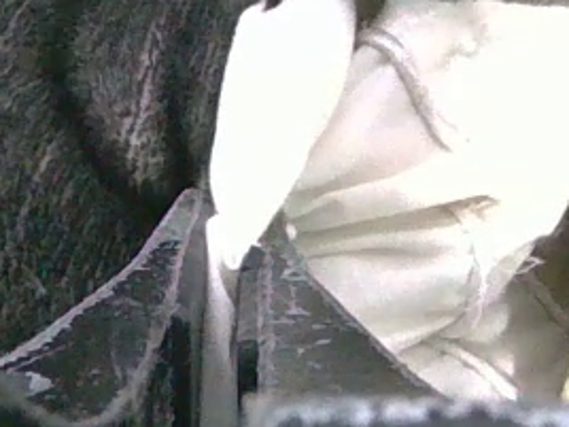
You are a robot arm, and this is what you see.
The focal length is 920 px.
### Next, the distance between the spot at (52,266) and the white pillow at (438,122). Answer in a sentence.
A straight line from the spot at (52,266) to the white pillow at (438,122) would be 0.068 m long.

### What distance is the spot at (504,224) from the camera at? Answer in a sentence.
The camera is separated from the spot at (504,224) by 0.156 m.

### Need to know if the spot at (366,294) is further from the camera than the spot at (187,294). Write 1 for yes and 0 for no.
1

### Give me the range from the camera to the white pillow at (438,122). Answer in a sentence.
The range from the camera to the white pillow at (438,122) is 0.152 m.

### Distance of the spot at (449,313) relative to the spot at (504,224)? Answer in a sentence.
The distance of the spot at (504,224) from the spot at (449,313) is about 0.018 m.

